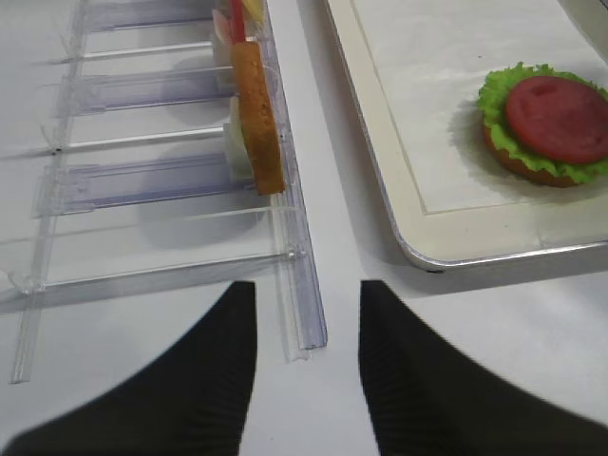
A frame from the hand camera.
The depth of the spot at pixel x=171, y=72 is 43.9 centimetres.
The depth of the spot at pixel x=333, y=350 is 29.7 centimetres.
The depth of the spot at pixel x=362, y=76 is 41.6 centimetres.
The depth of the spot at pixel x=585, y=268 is 32.4 centimetres.
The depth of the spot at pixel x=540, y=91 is 36.2 centimetres.
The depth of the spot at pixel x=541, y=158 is 34.1 centimetres.
